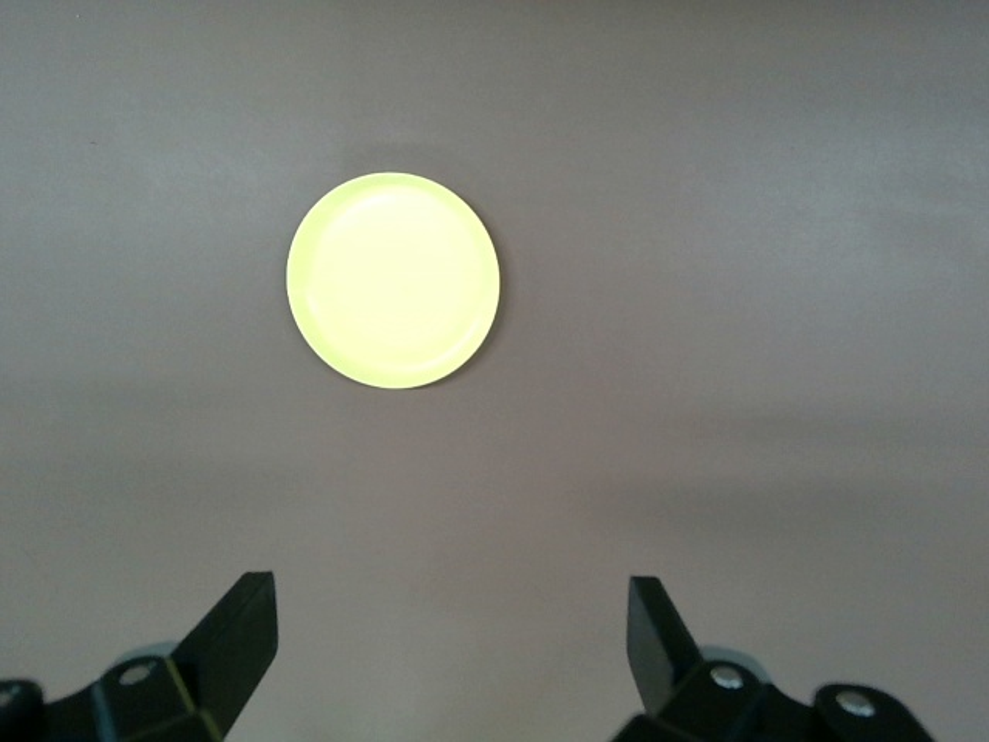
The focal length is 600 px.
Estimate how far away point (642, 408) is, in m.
0.549
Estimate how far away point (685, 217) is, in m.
0.519
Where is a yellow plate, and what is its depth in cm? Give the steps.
Position in the image: (394, 279)
Edge pixels: (316, 204), (470, 358)
Size in the image = √((470 - 316)² + (358 - 204)²) = 218 px
Physical size ≈ 18.7 cm
Distance from the camera = focal length · physical size / size in the image = 600 · 18.7 / 218 = 51.5 cm
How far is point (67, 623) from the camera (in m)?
0.599
